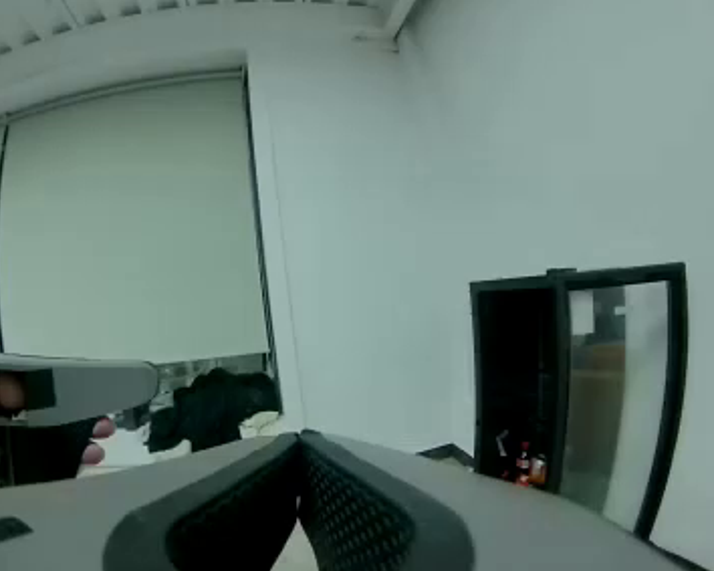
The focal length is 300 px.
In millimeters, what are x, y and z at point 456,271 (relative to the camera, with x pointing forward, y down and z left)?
(1746, -79, -574)

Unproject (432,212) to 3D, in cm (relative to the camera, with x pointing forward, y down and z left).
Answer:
(183.5, -43.7, -46.6)

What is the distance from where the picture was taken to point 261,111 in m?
1.582

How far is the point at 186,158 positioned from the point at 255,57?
2.629 ft

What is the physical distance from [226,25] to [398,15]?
3.752ft

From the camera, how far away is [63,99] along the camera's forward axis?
1.374m

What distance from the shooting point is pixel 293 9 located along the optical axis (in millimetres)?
1617

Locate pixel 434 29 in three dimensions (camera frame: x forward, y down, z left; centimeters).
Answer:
(156.3, -157.0, -54.0)

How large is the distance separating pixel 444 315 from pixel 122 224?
2031 mm

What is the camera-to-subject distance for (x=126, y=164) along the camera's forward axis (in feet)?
4.977

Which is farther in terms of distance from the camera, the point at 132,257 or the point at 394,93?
the point at 394,93

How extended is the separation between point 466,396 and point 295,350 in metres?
0.993

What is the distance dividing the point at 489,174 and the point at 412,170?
52.1cm

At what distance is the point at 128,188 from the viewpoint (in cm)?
151.6

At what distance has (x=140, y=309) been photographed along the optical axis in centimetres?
150.1

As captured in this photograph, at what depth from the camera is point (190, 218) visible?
1.622 m

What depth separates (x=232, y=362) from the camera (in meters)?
1.677

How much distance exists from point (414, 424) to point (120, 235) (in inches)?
82.47

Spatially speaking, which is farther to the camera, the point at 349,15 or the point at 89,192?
the point at 349,15

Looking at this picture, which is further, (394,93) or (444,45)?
(394,93)

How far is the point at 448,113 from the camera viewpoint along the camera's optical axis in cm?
163.1
